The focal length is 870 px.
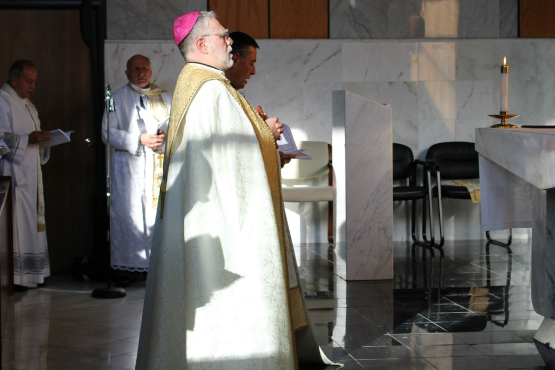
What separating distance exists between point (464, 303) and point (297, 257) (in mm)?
2831

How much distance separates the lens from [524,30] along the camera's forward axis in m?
9.46

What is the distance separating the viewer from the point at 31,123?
24.6ft

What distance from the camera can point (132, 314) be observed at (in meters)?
6.08

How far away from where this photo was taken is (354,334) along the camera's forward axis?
469cm

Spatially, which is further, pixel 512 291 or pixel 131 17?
pixel 131 17

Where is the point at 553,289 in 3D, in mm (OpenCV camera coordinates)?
(1351, 512, 4250)

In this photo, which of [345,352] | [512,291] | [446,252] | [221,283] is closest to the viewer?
[221,283]

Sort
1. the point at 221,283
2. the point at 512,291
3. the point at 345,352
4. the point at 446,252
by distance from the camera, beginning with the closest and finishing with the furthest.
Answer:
the point at 221,283, the point at 345,352, the point at 512,291, the point at 446,252

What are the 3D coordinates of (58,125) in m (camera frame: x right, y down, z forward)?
(-2.13, -0.59, 8.55)

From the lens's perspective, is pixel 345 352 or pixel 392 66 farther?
pixel 392 66

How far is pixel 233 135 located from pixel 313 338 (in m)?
1.08

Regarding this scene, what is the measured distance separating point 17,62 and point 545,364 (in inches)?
205

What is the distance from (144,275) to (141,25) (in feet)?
9.53

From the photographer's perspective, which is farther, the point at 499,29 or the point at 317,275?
the point at 499,29

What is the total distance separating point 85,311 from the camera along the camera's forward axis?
623 centimetres

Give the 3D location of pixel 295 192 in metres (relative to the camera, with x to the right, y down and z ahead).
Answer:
(0.17, 0.07, 8.14)

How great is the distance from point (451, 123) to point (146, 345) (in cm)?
635

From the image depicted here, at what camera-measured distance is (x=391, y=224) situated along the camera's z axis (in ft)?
20.7

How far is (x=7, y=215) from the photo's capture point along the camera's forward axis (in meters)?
6.40

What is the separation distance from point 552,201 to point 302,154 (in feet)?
4.86

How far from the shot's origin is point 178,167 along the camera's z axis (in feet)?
11.5

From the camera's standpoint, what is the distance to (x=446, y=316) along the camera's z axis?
5153 millimetres
